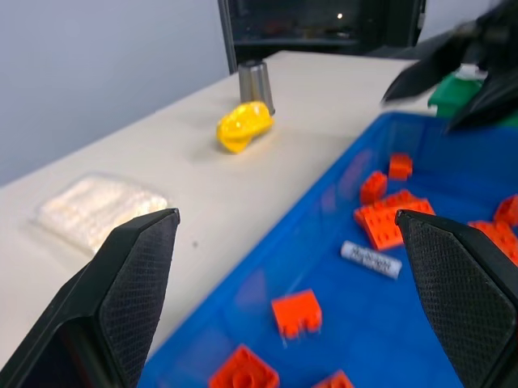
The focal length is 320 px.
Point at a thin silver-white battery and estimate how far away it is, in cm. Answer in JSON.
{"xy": [380, 263], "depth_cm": 24.0}
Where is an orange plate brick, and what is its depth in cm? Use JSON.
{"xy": [297, 311], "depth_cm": 21.2}
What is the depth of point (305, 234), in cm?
24.2
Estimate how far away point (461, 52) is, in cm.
25.9
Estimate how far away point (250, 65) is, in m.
0.49
